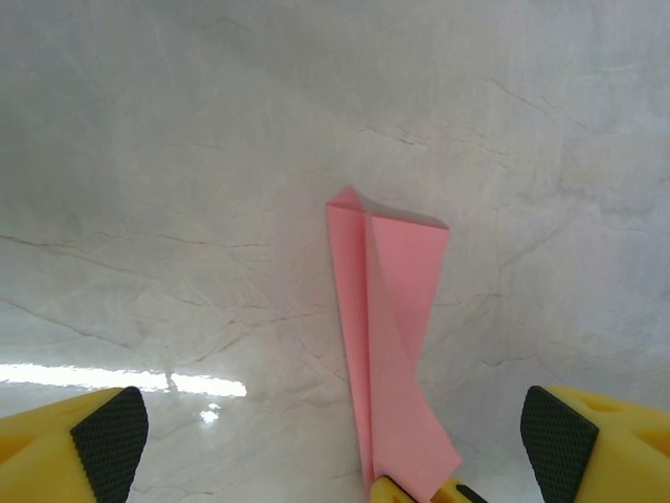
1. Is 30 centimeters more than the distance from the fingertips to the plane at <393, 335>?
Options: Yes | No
Yes
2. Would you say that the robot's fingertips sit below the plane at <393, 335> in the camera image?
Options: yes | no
yes
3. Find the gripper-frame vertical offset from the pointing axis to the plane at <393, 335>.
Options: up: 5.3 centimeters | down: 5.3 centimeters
down: 5.3 centimeters
